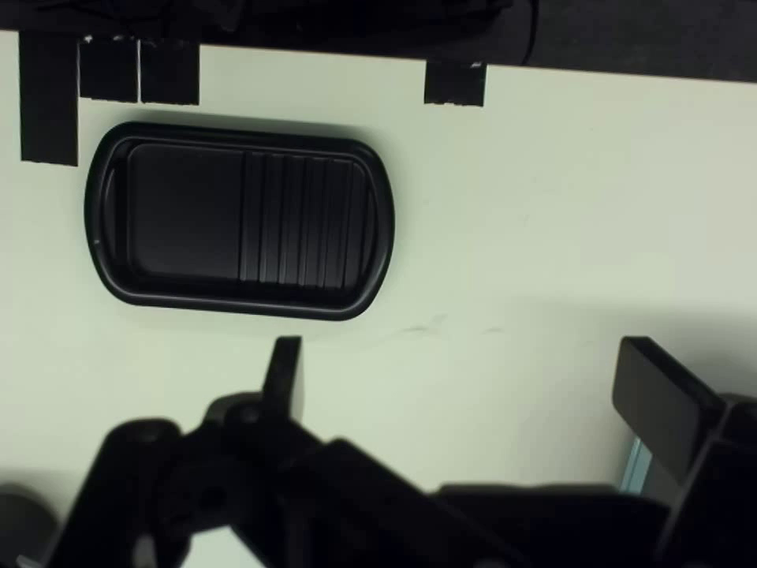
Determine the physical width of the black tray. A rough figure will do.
15 cm
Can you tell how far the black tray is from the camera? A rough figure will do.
50 cm
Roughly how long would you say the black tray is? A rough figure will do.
25 cm
